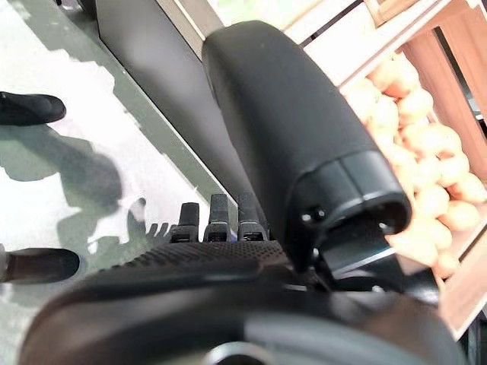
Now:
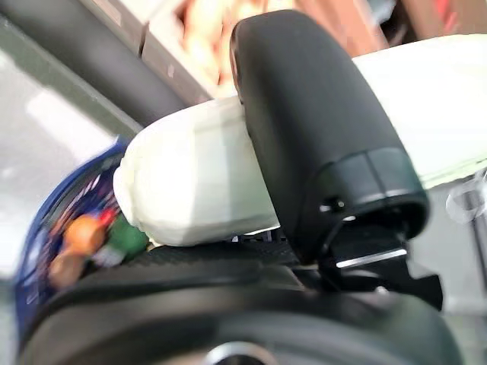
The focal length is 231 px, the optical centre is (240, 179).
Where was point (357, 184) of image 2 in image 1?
moved
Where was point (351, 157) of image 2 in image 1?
moved
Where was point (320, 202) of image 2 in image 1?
on the gripper
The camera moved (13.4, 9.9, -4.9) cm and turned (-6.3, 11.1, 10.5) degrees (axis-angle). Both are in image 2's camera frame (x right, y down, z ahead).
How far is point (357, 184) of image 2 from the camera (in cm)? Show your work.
Same point in image 1: it moved, so can't triangulate
Depth ~ 4.5 cm
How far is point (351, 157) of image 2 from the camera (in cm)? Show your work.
Same point in image 1: it moved, so can't triangulate
Depth ~ 4.6 cm
